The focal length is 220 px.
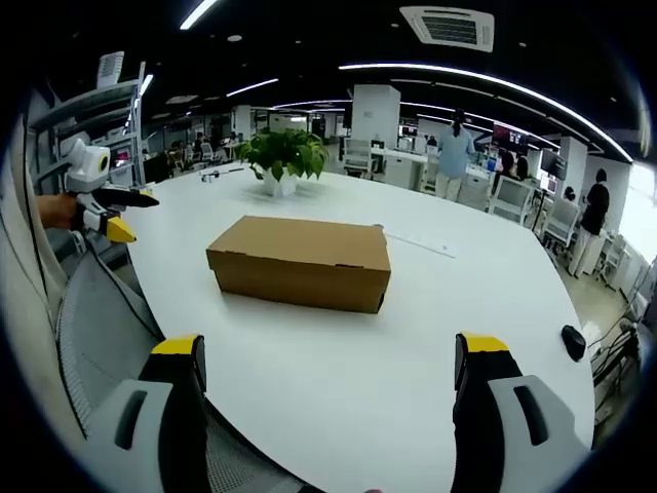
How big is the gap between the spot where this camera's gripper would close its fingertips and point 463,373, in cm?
7.7

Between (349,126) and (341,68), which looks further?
(349,126)

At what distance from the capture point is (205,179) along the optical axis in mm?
1159

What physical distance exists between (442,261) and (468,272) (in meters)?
0.075

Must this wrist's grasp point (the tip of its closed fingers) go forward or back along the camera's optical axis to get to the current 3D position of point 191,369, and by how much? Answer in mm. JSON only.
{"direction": "back", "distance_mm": 62}

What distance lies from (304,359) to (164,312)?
273 mm

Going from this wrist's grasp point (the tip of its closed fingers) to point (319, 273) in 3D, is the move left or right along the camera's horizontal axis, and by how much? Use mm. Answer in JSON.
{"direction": "left", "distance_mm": 26}

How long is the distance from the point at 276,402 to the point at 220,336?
5.46 inches

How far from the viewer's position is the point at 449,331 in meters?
0.303

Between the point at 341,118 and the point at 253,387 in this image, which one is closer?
the point at 253,387

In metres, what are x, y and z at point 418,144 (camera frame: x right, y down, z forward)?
(2.197, -2.441, 4.651)

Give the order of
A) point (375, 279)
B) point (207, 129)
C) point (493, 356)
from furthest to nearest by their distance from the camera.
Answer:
point (207, 129), point (375, 279), point (493, 356)

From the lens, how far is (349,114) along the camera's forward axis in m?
5.246

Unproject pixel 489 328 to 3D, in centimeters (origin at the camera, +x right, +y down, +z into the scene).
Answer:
(29.5, 15.8, 29.7)

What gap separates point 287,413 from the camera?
0.632ft

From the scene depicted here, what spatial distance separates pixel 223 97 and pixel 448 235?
6.969 meters

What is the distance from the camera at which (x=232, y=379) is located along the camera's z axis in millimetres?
223

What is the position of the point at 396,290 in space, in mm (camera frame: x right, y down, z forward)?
(130, 92, 400)

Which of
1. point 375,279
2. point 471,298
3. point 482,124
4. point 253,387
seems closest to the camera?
point 253,387

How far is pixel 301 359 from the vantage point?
264 millimetres

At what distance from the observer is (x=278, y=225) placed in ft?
1.349

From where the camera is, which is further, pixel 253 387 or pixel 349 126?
pixel 349 126

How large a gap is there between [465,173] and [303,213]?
252.0 cm

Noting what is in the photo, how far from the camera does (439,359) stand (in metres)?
0.256

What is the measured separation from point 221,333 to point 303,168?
2.234 feet

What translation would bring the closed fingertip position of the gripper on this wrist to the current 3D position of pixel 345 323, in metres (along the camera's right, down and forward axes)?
(0.014, 0.072, 0.199)

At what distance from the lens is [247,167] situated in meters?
1.502
